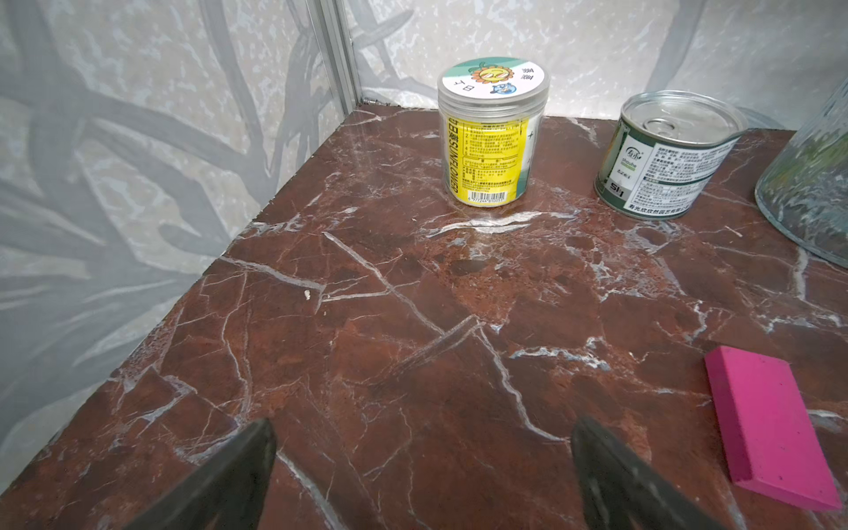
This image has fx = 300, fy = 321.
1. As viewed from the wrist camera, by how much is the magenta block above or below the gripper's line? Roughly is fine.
down by 4cm
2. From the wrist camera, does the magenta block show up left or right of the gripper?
right
